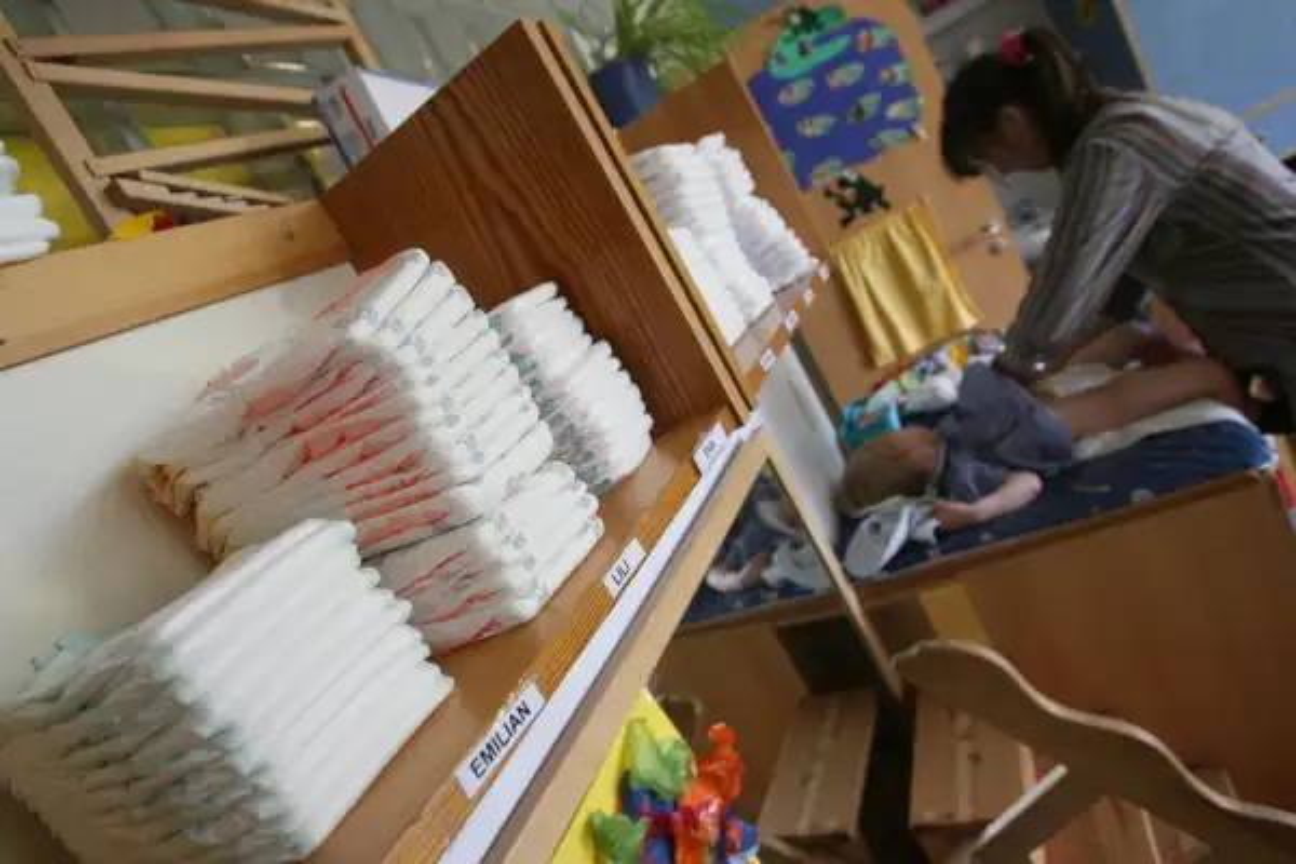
Quick one: depth of the blue changing mat? I need it in m. Format: JSON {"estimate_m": 1.94}
Estimate the camera's range to the baby lying down. I need it in m. Format: JSON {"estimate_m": 2.06}
What depth does the camera see point (372,459) at? I need it in m. Format: JSON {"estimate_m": 0.95}
is point (571,562) further away than 0.63m from cam
Format: JSON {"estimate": true}
Please give distance of point (636,366) from point (571,562). I need it in m. Format: JSON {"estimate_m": 0.32}
What is the depth value of point (636,366)? I need it in m. Format: JSON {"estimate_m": 1.31}
Report the point-to-point distance between the baby lying down at (1016,439) and the blue changing mat at (1061,502). I need it in m. Format: JSON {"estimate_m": 0.15}
